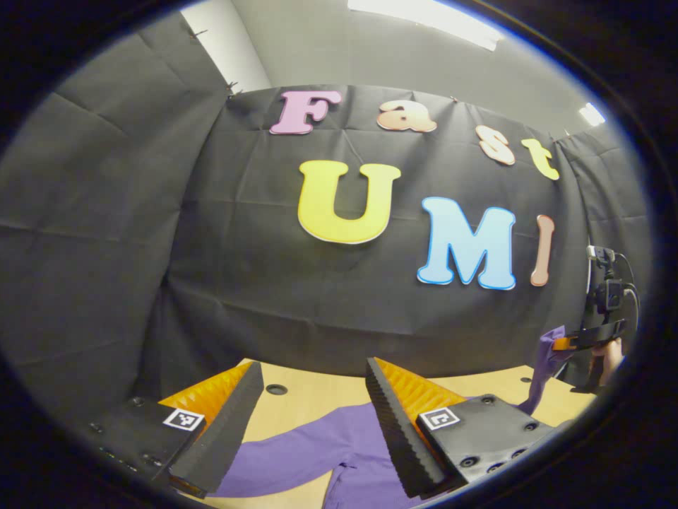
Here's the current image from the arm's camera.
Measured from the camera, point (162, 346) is 70.0 cm away.
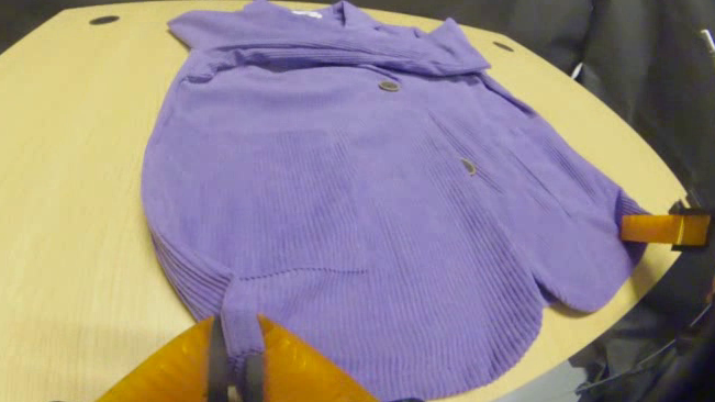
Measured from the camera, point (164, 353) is 10.3 cm away.
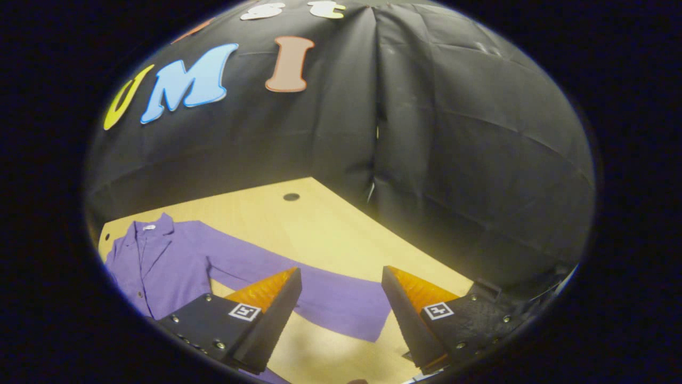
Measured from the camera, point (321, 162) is 66.5 cm away.
